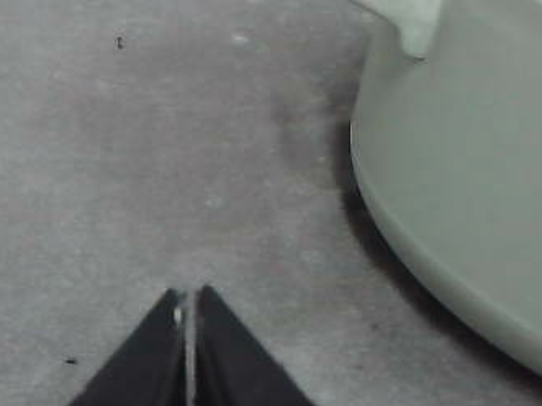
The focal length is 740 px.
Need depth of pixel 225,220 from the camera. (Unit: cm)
33 centimetres.
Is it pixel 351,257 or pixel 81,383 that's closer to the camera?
Pixel 81,383.
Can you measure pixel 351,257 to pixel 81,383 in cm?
12 centimetres.
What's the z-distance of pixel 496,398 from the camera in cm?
27 centimetres.
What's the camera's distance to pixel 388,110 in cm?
28 centimetres.
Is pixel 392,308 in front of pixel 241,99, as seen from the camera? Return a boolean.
True
